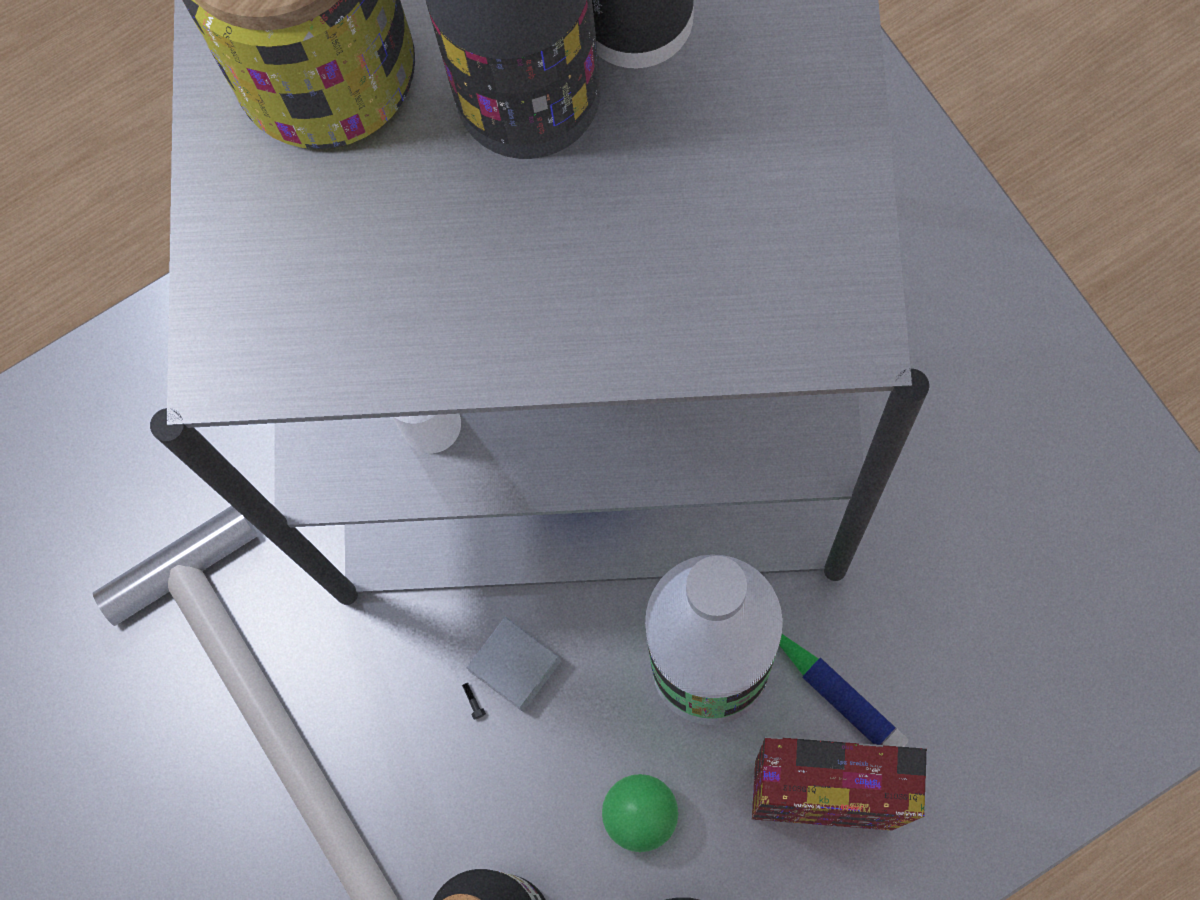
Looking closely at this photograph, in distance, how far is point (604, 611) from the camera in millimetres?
1209

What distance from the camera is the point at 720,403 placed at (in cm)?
101.2

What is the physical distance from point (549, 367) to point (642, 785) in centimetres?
42.1

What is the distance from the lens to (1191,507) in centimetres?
120.7

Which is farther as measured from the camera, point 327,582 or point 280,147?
point 327,582

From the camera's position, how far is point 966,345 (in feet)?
4.08

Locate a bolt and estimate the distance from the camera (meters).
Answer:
(473,702), 1.192 meters

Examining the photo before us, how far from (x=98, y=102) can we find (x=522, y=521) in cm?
127.2

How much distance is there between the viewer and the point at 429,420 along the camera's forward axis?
3.127 ft

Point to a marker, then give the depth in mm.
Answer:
[843, 696], 1170 mm

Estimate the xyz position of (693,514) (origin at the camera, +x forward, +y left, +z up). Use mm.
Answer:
(1215, -62, -43)

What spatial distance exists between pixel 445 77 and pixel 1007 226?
0.55m

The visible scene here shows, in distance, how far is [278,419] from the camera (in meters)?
0.80

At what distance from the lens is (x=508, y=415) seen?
101.6 centimetres

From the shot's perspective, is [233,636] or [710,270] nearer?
[710,270]

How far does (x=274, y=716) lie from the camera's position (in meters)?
1.18

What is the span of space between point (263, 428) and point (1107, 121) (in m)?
1.31

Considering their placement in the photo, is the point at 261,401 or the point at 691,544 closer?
the point at 261,401

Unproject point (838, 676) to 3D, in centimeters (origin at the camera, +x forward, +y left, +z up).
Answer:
(117.7, -15.3, -14.5)
